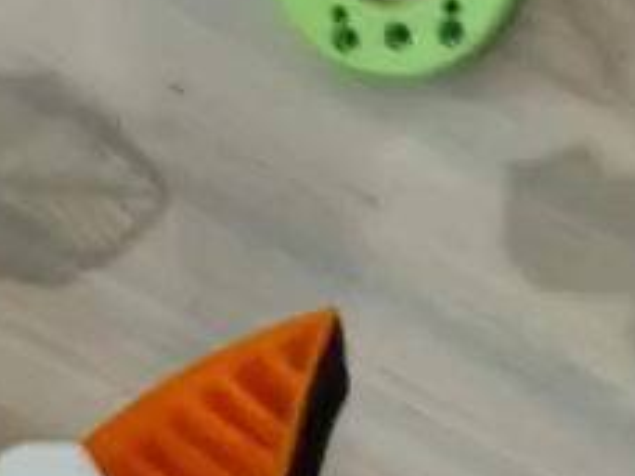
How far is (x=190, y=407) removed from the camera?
0.540 feet

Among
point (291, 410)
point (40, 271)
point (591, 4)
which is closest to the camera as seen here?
point (291, 410)

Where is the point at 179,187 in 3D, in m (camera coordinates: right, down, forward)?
(-0.052, -0.019, 0.430)

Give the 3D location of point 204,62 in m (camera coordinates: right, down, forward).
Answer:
(-0.041, -0.066, 0.413)

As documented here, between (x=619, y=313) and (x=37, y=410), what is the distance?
26.1 cm

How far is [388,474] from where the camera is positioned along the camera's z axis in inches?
17.10

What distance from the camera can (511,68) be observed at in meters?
0.374

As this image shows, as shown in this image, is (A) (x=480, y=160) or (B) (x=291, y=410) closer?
(B) (x=291, y=410)

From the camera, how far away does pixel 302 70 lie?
1.316 ft

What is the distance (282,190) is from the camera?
416 millimetres

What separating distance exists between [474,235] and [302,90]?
0.085m

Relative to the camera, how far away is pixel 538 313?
15.49 inches

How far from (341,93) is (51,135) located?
0.122 meters

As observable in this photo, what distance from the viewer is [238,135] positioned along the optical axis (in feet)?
1.366

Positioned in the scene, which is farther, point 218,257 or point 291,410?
point 218,257

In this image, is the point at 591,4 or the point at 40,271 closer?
the point at 591,4

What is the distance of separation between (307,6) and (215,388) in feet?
0.753

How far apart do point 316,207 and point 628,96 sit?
12.9 centimetres

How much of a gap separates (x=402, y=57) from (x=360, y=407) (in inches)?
5.90

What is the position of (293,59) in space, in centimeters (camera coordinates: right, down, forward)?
(-0.7, -6.7, 40.1)

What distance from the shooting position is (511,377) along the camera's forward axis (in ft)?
1.326

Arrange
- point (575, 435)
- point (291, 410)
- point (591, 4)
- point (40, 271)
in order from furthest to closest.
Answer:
point (40, 271)
point (575, 435)
point (591, 4)
point (291, 410)

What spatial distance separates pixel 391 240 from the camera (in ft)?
1.332
